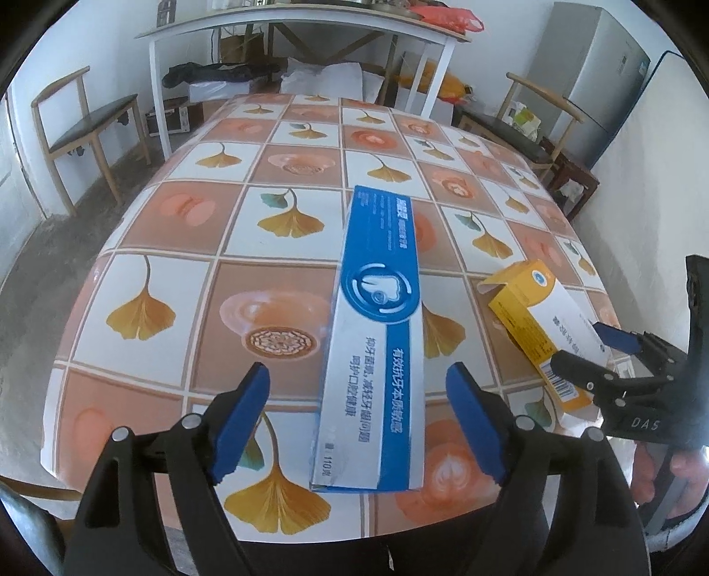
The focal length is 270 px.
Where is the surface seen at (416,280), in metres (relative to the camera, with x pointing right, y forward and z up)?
(0.035, 0.149, 0.010)

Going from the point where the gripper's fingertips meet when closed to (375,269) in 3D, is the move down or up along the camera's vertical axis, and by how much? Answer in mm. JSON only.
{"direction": "up", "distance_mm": 50}

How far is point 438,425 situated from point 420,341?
0.186 feet

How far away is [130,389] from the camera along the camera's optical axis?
11.1 cm

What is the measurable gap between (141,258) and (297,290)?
128mm

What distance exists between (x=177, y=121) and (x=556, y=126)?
2295 mm

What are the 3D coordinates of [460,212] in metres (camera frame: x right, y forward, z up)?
(0.114, 0.268, 0.093)

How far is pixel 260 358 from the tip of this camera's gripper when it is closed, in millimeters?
55

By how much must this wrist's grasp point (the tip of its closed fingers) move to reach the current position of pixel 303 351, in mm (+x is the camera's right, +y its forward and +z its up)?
(-29, 23, 4)

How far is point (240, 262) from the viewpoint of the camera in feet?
0.587

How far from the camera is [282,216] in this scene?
0.213 meters

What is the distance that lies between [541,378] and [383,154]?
0.992 feet

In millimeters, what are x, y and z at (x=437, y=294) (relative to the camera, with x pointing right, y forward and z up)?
(62, 196, 3)

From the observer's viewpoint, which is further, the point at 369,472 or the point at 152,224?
the point at 152,224

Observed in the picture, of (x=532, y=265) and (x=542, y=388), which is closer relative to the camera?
(x=542, y=388)

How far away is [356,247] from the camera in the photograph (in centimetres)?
15.5

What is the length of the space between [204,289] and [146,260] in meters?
0.061

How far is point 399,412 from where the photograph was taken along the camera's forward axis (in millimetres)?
107

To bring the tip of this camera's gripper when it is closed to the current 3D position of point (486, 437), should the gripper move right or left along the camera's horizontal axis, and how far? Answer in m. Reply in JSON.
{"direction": "right", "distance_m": 0.042}

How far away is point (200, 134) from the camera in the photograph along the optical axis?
0.940ft

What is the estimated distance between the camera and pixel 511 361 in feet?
0.570

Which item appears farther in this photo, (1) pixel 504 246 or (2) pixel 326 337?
(1) pixel 504 246

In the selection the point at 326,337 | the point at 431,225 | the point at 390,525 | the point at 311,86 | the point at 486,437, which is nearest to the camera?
the point at 486,437

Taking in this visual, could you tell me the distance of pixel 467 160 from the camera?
367 millimetres

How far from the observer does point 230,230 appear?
0.194m

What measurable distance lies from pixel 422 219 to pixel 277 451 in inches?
8.73

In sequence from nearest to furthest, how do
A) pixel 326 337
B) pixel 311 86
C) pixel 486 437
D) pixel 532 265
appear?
1. pixel 486 437
2. pixel 326 337
3. pixel 532 265
4. pixel 311 86
